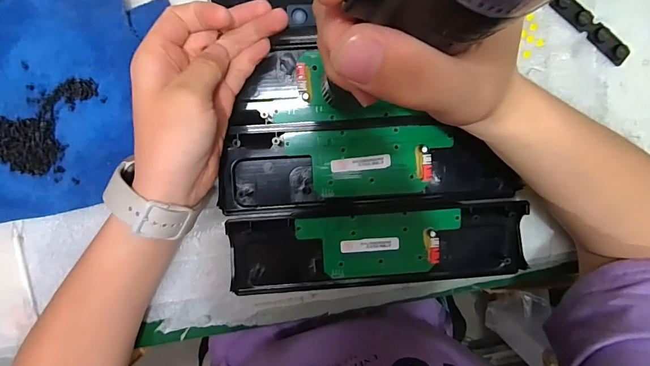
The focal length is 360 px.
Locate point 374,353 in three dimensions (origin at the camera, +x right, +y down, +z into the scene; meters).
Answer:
(0.041, 0.140, 0.295)

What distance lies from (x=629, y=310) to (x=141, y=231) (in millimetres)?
308

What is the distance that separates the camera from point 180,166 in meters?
0.21

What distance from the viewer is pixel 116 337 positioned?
259mm

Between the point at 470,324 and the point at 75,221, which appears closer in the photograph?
the point at 75,221

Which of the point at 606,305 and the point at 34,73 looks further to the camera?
the point at 34,73

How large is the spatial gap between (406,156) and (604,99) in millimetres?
183

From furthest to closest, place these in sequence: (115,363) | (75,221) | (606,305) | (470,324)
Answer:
(470,324)
(75,221)
(115,363)
(606,305)

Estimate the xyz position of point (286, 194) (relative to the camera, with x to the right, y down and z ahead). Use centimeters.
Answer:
(-3.2, 1.0, 30.4)

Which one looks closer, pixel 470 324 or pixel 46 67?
pixel 46 67

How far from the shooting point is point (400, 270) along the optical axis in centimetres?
30.5

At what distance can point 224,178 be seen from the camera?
0.29 metres

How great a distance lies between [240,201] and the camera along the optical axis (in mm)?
296

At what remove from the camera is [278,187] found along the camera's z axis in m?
0.30

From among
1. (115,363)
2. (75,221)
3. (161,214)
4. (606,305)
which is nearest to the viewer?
(161,214)

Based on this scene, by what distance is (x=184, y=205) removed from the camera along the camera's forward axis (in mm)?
229

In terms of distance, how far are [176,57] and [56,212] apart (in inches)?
6.85

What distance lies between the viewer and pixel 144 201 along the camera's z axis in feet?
0.70

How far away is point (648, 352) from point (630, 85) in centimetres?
21.7

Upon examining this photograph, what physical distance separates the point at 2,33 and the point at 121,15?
90 millimetres

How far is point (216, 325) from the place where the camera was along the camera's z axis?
313 mm

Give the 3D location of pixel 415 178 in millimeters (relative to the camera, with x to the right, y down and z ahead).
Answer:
(75, -4, 298)

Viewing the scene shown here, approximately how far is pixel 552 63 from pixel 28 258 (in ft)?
1.52
